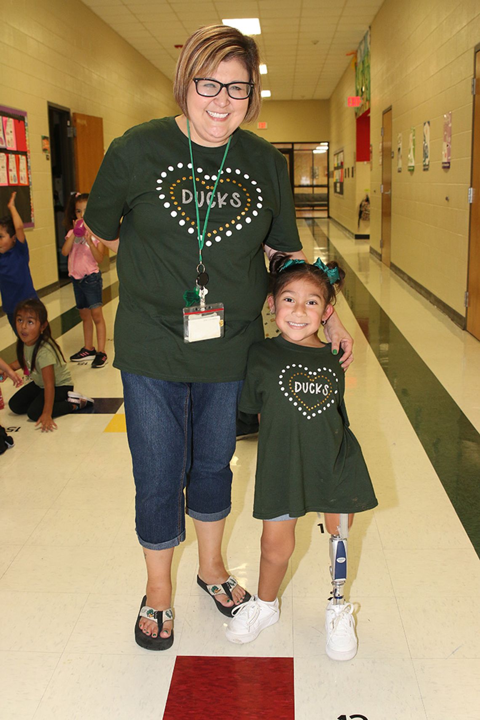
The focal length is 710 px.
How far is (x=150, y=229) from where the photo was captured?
4.99ft

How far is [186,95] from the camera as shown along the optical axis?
1.49 m

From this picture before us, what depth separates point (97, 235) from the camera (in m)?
1.59

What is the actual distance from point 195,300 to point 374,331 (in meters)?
4.11

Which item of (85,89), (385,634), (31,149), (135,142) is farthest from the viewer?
(85,89)

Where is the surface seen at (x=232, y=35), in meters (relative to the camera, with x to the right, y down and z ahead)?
(-0.02, -0.67, 1.46)

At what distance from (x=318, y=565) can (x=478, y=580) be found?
0.46 m

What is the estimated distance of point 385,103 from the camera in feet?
32.7

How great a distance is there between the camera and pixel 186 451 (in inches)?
69.7

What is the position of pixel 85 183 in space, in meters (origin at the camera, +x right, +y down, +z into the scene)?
(-1.95, -2.23, 8.95)

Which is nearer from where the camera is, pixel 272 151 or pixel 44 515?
pixel 272 151

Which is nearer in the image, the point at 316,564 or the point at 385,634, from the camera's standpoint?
the point at 385,634

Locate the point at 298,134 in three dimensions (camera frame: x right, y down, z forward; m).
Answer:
(1.73, -6.63, 20.81)

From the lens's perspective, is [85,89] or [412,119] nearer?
[412,119]

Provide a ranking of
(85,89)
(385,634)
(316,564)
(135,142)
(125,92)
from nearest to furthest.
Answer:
(135,142)
(385,634)
(316,564)
(85,89)
(125,92)

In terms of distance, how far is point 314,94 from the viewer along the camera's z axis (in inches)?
757

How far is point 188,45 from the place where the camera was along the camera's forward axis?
146 cm

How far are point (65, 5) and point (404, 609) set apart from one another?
8.65 metres

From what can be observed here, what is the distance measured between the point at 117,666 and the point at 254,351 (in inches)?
32.5

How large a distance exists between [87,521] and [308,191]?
82.6ft

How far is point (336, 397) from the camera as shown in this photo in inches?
66.4

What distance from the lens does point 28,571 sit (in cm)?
212

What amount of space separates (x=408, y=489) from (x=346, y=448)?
1.05m
